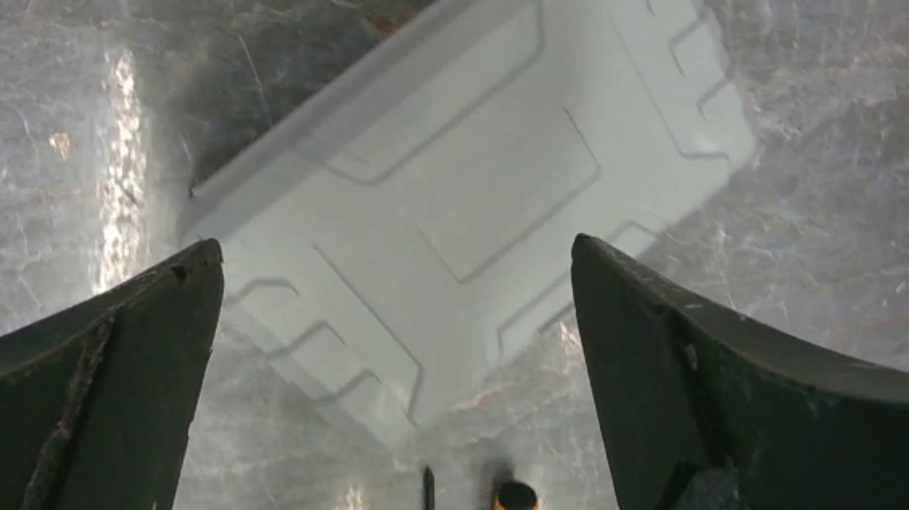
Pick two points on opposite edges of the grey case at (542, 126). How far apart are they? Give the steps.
Actual size ≈ 18.8 cm
Edges: (263, 348), (701, 1)
Size in pixels = √((701 − 263)² + (348 − 1)²) = 559 px
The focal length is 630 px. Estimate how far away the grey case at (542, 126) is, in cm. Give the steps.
Depth = focal length × actual size ÷ size in pixels = 630 × 18.8 ÷ 559 = 21.2 cm
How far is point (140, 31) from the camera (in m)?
0.215
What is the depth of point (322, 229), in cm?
19.9
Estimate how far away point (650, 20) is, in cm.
21.1
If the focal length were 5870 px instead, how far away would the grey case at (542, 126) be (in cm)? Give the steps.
Depth = focal length × actual size ÷ size in pixels = 5870 × 18.8 ÷ 559 = 197.4 cm
